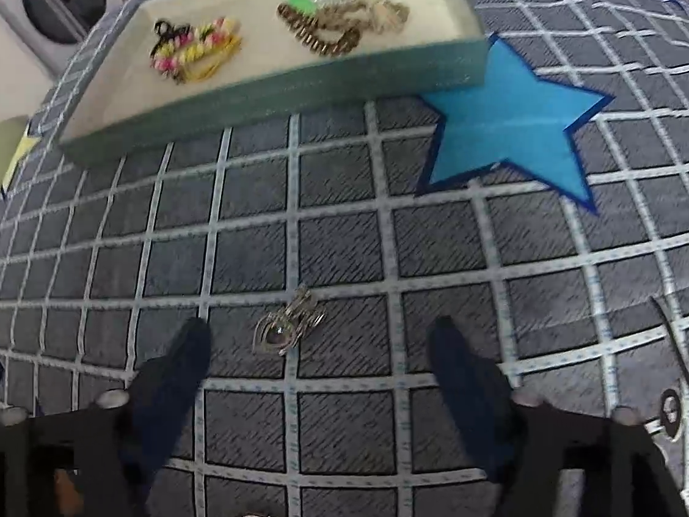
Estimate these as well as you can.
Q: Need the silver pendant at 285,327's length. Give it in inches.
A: About 1.3 in.
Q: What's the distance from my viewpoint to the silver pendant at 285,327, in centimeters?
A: About 15.2 cm.
